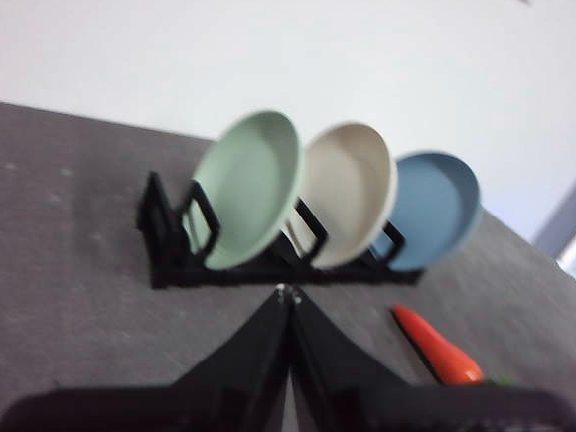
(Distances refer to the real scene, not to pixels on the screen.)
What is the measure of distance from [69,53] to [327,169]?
0.44 metres

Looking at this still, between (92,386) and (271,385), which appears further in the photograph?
(92,386)

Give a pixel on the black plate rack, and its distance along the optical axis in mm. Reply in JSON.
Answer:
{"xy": [167, 243], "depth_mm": 456}

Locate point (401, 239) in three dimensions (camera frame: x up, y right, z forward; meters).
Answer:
(-0.034, 0.162, 0.642)

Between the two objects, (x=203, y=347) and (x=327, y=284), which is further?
(x=327, y=284)

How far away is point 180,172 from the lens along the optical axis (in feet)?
2.36

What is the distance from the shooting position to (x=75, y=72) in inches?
28.29

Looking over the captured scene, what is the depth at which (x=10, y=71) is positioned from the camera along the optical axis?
26.72 inches

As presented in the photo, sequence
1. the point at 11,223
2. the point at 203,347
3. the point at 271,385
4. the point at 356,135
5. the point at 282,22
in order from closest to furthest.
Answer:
the point at 271,385 → the point at 203,347 → the point at 11,223 → the point at 356,135 → the point at 282,22

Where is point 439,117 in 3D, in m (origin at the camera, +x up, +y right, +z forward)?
(0.243, 0.373, 1.110)

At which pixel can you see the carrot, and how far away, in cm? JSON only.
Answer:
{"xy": [439, 346], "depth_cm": 53.9}

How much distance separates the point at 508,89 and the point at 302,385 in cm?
124.8

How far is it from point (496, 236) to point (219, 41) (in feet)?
2.34

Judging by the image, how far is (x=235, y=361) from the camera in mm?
88

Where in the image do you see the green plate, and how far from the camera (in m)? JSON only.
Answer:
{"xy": [246, 190], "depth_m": 0.548}

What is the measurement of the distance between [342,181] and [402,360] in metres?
0.24

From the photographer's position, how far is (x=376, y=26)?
89.4cm

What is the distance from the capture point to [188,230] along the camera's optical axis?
1.828 ft

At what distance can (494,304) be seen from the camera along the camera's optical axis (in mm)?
735

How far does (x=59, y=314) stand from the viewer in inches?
16.02
